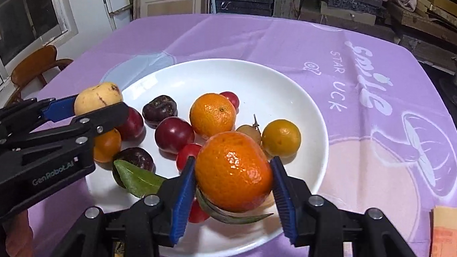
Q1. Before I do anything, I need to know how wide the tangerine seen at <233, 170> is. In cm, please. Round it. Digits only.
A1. 4

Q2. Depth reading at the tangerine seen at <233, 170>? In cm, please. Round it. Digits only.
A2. 9

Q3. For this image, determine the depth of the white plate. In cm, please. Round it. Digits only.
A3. 26

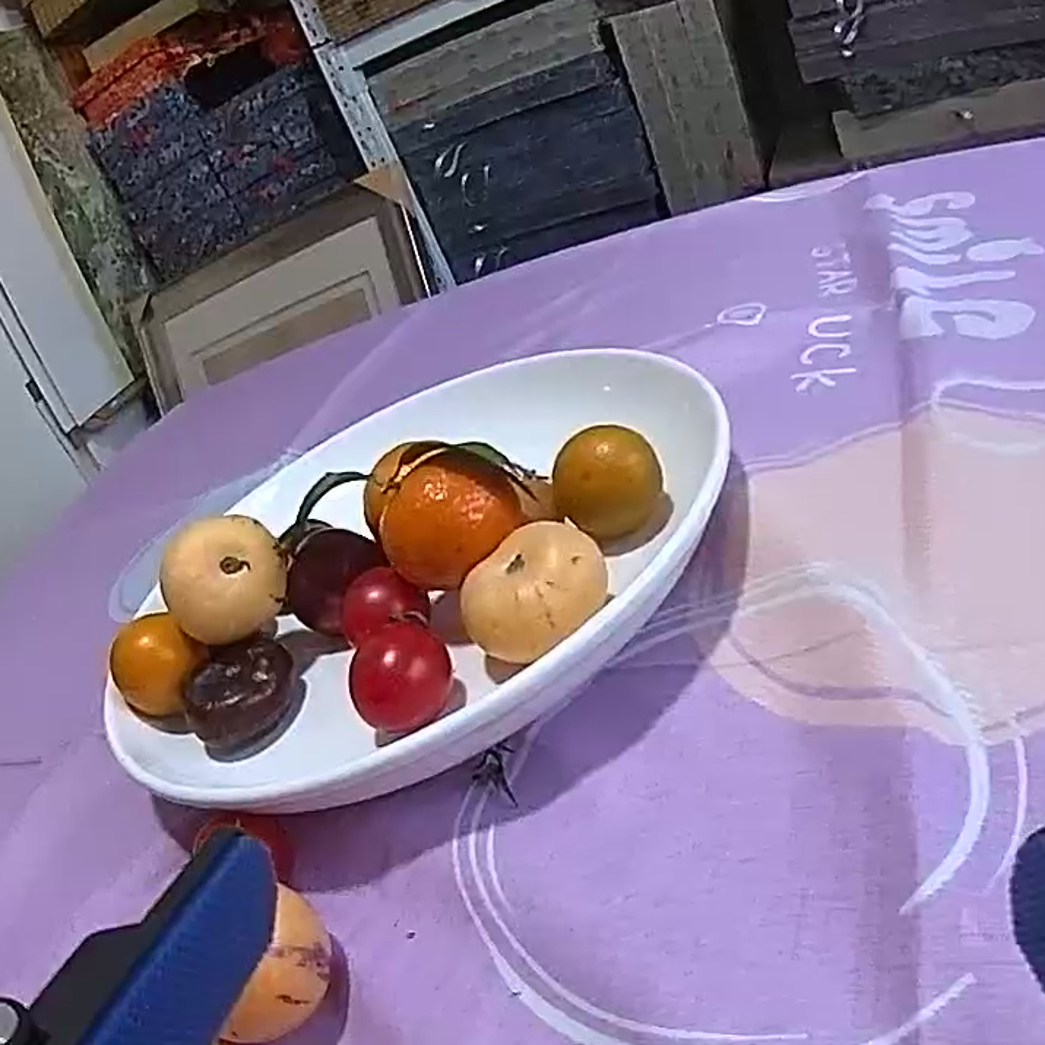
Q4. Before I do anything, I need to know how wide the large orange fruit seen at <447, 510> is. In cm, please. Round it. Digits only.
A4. 5

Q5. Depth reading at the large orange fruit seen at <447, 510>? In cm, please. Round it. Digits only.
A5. 27

